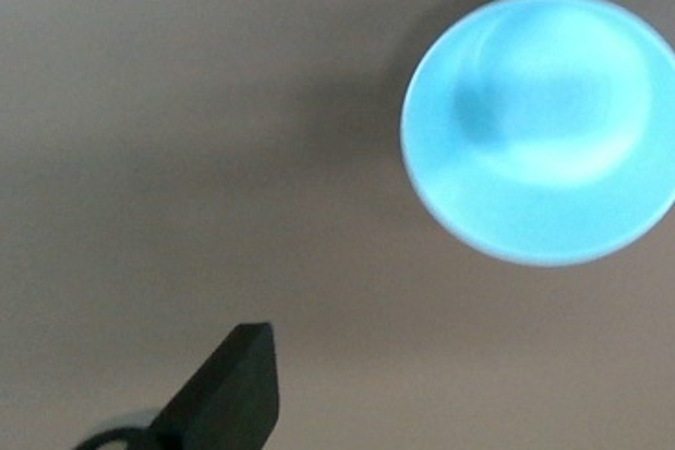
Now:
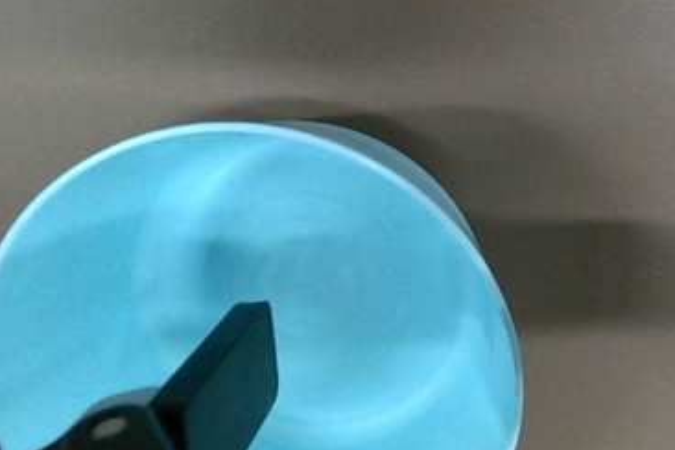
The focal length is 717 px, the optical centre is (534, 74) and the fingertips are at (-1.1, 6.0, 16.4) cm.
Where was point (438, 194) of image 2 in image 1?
[627, 24]
